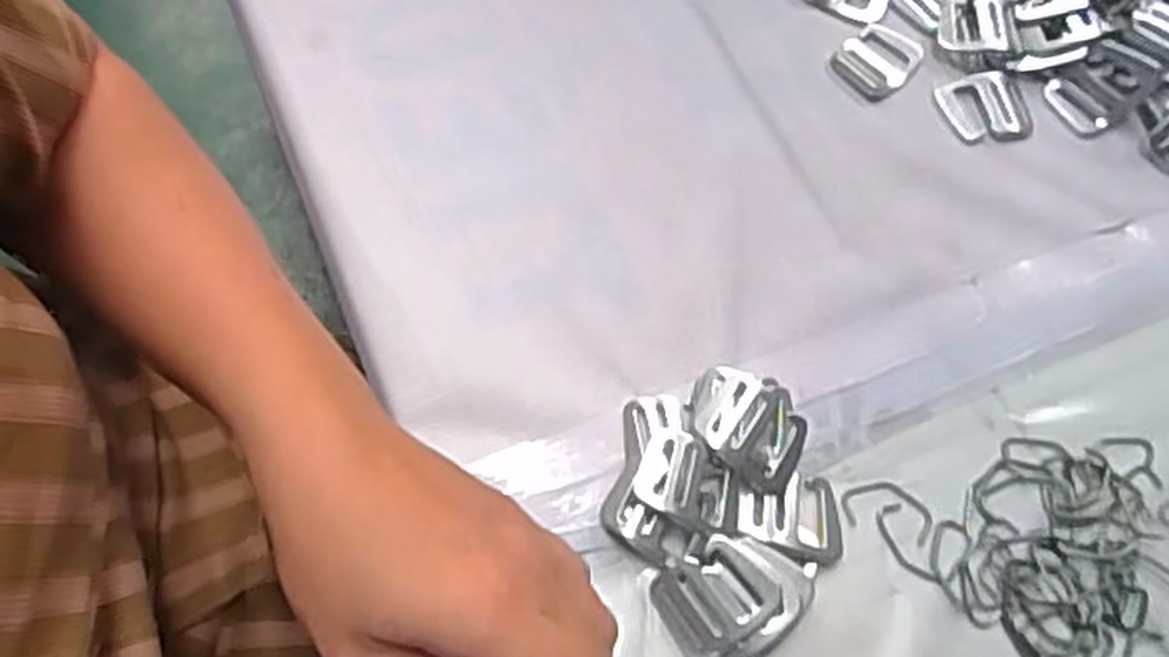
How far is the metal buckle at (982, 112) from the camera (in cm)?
47.6
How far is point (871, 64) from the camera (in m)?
0.49
